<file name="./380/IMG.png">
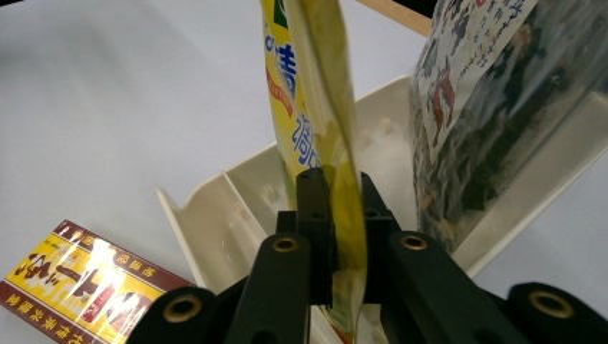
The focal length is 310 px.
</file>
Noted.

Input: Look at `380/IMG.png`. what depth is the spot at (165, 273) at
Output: 0.199 m.
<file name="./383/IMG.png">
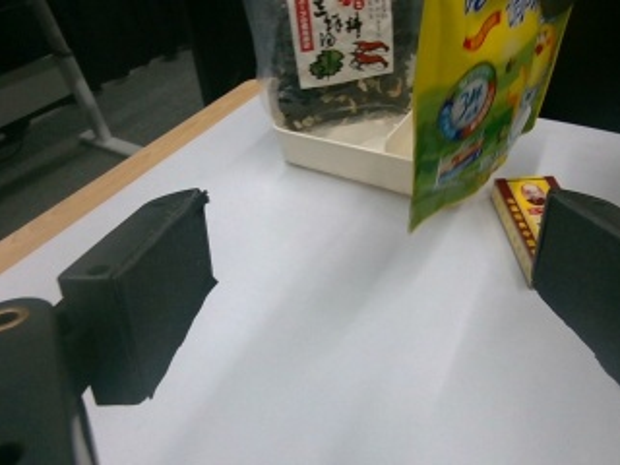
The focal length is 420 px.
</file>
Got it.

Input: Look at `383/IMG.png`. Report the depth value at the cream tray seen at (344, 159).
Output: 0.429 m.
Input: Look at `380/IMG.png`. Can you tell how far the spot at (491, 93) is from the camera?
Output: 0.117 m.
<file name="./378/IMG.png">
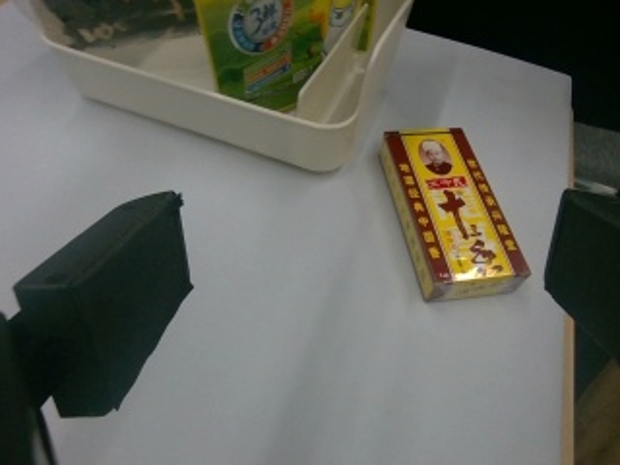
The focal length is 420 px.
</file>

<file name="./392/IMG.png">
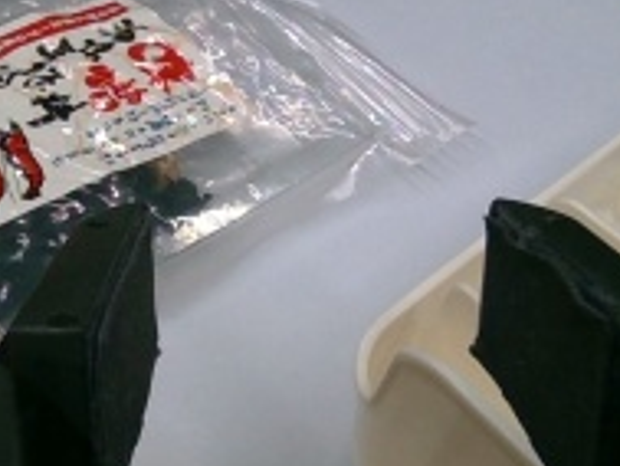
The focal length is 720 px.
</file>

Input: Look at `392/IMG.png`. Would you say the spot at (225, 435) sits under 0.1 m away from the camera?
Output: No.
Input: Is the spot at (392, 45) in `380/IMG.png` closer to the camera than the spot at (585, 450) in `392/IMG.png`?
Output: No.
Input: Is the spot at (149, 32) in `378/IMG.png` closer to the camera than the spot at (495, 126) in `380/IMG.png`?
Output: No.
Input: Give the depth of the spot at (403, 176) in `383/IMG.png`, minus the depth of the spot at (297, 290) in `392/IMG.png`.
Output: 0.147 m.
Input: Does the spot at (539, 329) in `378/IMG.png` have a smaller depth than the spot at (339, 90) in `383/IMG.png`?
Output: Yes.
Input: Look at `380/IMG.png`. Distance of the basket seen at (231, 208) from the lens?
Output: 0.229 m.
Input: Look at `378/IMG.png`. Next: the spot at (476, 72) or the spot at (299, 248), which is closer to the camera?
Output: The spot at (299, 248).
